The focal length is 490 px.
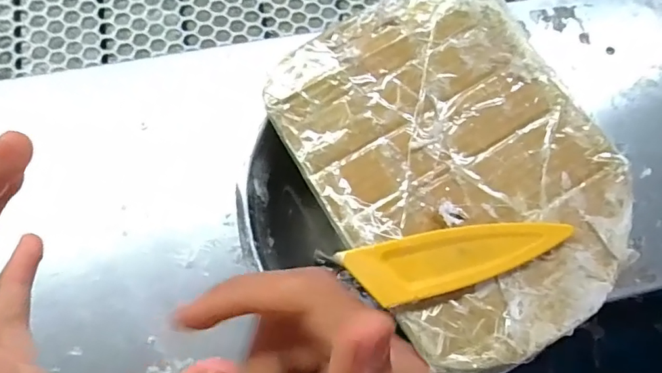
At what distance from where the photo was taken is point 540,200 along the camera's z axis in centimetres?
27.9

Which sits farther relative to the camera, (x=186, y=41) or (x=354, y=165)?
(x=186, y=41)

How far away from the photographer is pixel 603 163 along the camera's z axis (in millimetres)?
284

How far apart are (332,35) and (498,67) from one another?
0.105 m

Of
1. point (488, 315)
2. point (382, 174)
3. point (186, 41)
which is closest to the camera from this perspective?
point (488, 315)

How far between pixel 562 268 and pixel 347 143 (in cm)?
13.8

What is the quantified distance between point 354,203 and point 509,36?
0.490ft

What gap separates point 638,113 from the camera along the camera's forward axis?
37.3cm

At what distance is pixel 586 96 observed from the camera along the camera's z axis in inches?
14.74

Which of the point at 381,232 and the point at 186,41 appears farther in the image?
the point at 186,41

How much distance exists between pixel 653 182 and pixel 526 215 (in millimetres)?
148

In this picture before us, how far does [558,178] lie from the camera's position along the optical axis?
28.4 centimetres

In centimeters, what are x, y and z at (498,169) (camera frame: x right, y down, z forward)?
(9.8, -1.0, 28.6)

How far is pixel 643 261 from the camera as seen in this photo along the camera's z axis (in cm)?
33.6

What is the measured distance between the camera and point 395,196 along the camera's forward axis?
0.280 metres

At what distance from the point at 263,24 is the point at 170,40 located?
0.256 feet

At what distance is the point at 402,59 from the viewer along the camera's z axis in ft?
0.999

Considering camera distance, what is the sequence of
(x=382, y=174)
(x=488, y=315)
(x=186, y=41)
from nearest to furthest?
(x=488, y=315), (x=382, y=174), (x=186, y=41)

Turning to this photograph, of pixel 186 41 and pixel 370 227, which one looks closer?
pixel 370 227

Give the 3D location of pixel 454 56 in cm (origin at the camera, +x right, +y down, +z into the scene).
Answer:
(7.7, -8.2, 30.7)

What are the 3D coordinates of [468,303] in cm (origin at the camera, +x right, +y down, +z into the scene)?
(7.3, 6.2, 26.1)

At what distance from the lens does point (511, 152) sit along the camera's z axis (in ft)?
0.951

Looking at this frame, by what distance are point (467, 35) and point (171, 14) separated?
248mm
